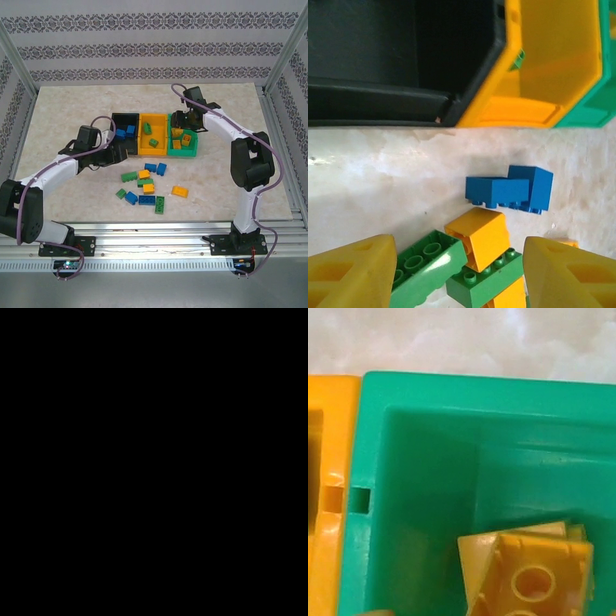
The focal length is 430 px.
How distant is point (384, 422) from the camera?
0.378 ft

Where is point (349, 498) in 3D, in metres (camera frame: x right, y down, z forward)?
(-0.030, 0.010, 0.117)

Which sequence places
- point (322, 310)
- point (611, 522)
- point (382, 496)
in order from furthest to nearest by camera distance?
point (322, 310), point (611, 522), point (382, 496)

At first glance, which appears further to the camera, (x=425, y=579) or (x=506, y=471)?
(x=506, y=471)

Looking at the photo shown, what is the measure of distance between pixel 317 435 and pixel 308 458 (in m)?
0.012

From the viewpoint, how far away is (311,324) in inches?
8.90

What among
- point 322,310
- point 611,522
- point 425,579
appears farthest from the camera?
point 322,310

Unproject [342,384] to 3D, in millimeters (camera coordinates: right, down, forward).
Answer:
(-33, -22, 122)

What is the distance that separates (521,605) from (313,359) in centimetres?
16.7

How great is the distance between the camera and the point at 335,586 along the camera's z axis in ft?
0.386

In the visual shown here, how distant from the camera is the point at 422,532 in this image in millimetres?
137

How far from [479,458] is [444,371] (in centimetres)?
4.6

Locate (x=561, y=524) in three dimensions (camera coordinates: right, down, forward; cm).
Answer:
(3.4, 2.2, 14.4)

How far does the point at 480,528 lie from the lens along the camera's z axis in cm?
18.1

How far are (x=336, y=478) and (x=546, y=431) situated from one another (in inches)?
2.35

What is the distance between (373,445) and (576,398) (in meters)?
0.054

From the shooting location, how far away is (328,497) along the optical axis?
4.75 inches

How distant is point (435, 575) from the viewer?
14.9 cm

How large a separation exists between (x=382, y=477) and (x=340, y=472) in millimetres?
13

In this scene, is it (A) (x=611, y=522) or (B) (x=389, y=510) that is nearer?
(B) (x=389, y=510)

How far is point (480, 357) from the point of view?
192mm

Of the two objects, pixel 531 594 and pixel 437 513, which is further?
pixel 437 513

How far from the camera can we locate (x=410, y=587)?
0.132 m
